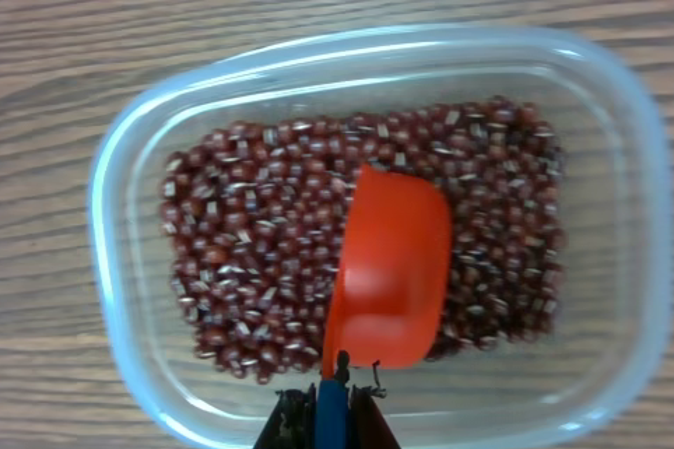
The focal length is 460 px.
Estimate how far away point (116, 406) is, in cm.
22.2
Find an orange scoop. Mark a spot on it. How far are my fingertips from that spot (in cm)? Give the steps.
Where the fingertips would meet: pixel (340, 416), depth: about 9.5 cm
Orange scoop: pixel (396, 239), depth: about 12.3 cm
Ahead = object depth - fingertip depth = 12.3 - 9.5 = 2.8 cm
Right of the fingertips: about 1.5 cm
Down from the fingertips: about -3.8 cm
Straight-line distance = sqrt(ahead^2 + right^2 + down^2) = sqrt(2.8^2 + 1.5^2 + (-3.8)^2) = 5.0 cm
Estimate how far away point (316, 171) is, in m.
0.155
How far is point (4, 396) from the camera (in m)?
0.226
